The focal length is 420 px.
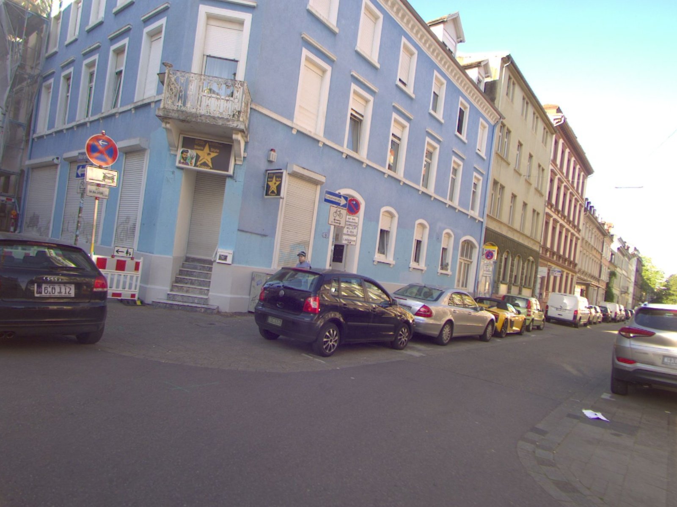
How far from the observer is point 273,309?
724 centimetres

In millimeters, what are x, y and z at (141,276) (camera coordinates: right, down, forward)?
(-4889, 561, 10302)

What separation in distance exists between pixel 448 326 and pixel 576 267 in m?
41.7

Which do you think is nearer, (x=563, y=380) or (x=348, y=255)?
(x=563, y=380)

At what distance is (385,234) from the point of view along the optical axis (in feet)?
54.4

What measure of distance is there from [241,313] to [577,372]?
811 centimetres

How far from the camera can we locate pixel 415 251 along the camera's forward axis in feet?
60.0

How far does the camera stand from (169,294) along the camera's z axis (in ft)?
33.3

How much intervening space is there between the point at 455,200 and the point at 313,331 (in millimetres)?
15749

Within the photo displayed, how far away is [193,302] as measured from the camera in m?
10.2

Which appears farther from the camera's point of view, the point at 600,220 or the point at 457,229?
the point at 600,220

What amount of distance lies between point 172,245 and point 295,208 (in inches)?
139

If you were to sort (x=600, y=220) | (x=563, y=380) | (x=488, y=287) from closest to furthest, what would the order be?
(x=563, y=380)
(x=488, y=287)
(x=600, y=220)

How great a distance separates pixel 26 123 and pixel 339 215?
15.6m

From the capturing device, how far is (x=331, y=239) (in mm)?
13422

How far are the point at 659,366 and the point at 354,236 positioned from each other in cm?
639

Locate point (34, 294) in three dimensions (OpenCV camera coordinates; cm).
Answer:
(-368, 48, 500)

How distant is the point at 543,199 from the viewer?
3333cm

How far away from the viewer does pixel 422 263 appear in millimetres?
18494

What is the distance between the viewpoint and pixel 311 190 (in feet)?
41.0

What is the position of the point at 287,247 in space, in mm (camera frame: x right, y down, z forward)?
(-1455, -165, 11951)

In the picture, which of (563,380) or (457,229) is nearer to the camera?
(563,380)

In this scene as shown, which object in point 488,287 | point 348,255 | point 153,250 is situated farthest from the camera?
point 488,287
